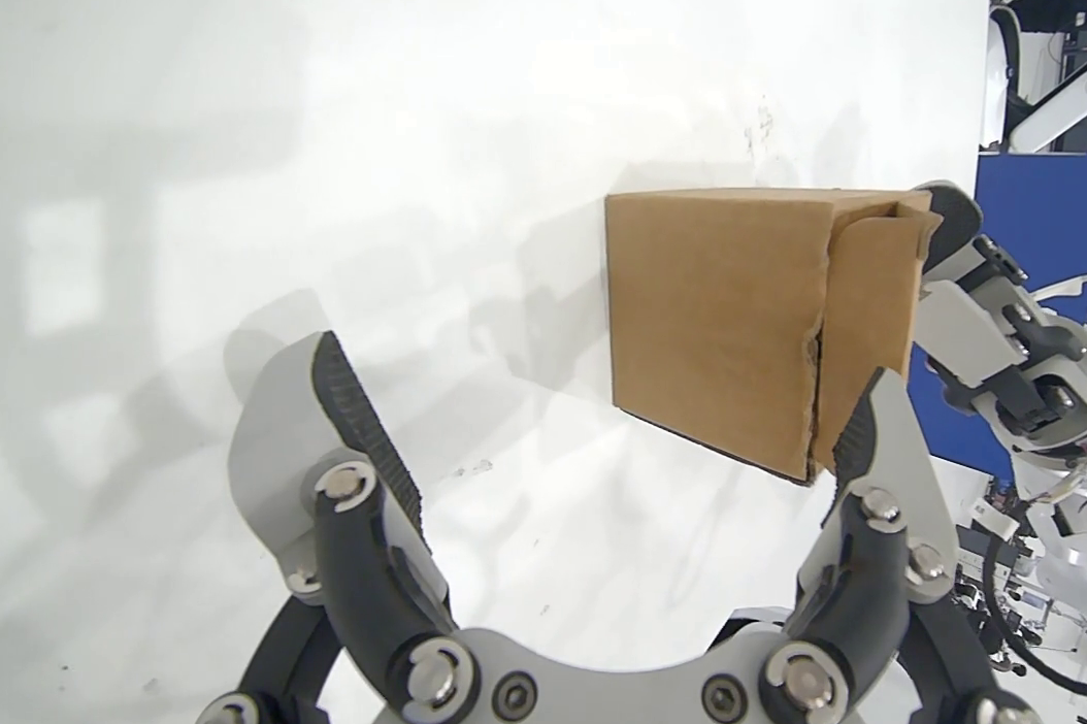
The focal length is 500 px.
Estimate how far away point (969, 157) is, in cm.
47.7
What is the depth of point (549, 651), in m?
0.21
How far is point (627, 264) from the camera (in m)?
0.17
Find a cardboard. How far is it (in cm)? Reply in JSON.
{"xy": [756, 313], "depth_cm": 14.2}
